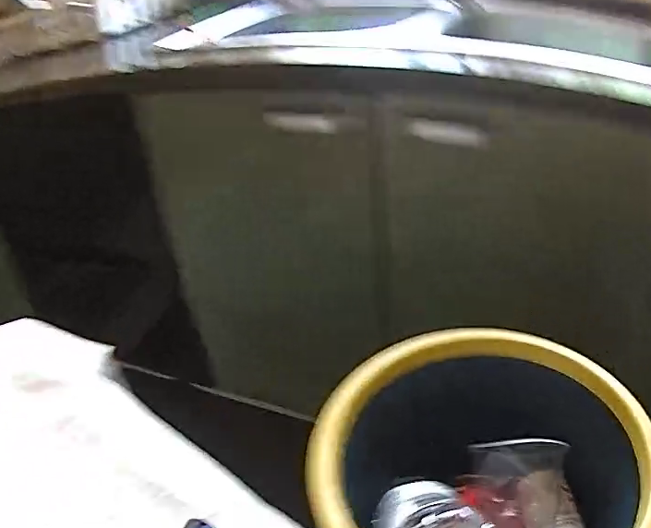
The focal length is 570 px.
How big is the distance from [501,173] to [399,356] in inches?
12.81

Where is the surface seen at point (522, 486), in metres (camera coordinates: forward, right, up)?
(0.402, 0.152, -0.173)

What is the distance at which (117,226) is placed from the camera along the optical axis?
1.012m

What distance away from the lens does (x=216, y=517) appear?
10.33 inches

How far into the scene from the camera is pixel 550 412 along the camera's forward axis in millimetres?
401

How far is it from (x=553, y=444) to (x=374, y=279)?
0.441 metres

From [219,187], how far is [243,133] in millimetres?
109

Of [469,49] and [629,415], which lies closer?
[629,415]

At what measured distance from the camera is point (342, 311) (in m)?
0.884

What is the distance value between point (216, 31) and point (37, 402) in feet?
2.429

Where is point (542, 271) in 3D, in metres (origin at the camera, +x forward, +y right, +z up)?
(0.682, 0.271, -0.005)

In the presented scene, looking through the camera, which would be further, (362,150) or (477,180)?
(362,150)

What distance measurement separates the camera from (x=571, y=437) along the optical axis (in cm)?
38.8

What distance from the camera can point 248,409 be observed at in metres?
1.159

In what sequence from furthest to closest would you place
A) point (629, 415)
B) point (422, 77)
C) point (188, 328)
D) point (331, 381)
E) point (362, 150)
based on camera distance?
point (188, 328) > point (331, 381) > point (362, 150) > point (422, 77) > point (629, 415)

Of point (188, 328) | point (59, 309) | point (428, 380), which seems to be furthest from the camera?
point (59, 309)

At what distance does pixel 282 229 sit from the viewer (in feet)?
2.757

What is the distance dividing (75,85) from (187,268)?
383mm

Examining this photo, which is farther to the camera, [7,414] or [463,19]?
[463,19]

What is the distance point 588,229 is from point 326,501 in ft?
1.546

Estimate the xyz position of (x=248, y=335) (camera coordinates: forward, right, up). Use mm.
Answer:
(1023, -140, -126)

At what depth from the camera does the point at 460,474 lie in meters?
0.458

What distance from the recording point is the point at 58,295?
1272 mm
